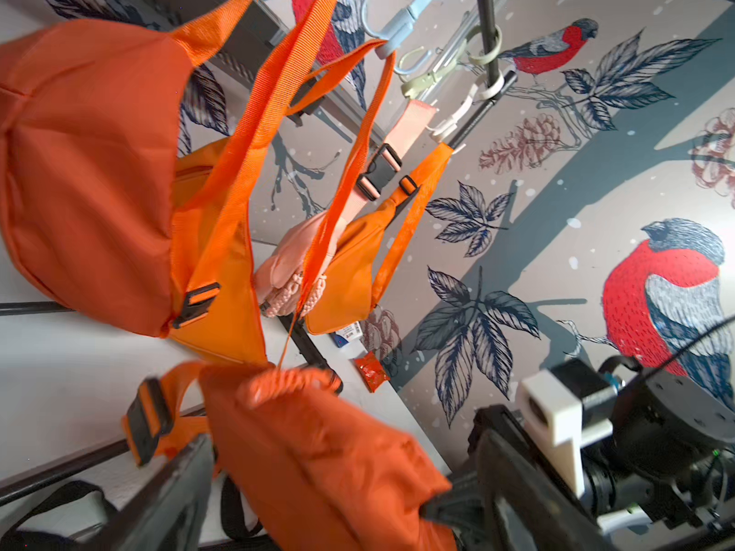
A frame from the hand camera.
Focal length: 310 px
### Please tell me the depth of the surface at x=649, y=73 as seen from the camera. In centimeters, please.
Its depth is about 62.3 centimeters.

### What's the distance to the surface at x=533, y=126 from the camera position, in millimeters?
Close to 720 millimeters.

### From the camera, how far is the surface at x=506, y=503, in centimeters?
It's 8.5 centimeters away.

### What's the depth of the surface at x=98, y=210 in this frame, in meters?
About 0.206 meters from the camera.

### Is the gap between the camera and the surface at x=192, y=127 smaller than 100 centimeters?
Yes.

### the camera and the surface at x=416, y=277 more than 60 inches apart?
No.

